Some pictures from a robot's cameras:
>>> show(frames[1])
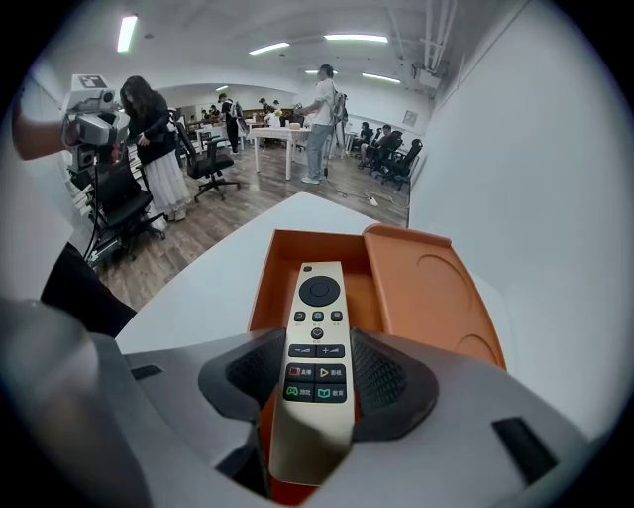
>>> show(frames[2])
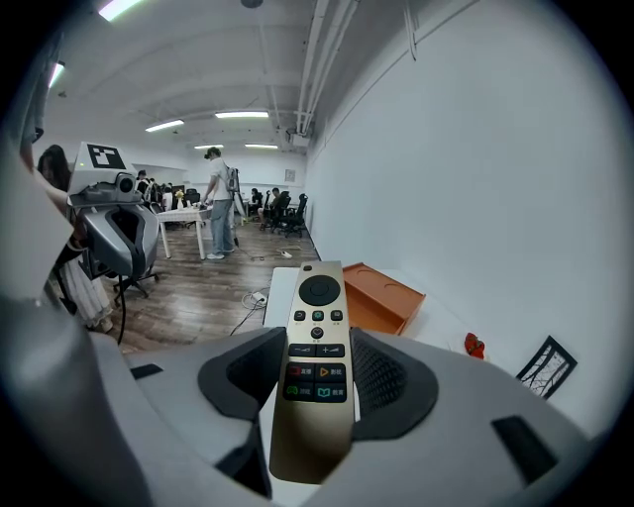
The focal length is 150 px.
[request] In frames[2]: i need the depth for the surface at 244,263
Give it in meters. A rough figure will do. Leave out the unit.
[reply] 2.2
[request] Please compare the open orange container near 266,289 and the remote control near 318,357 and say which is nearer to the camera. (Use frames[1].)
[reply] remote control
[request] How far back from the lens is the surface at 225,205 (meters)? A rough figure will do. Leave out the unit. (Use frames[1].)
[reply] 1.6
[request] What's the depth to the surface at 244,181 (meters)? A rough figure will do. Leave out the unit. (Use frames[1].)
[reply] 2.1
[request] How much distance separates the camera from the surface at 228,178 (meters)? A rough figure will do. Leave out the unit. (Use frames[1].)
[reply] 2.1
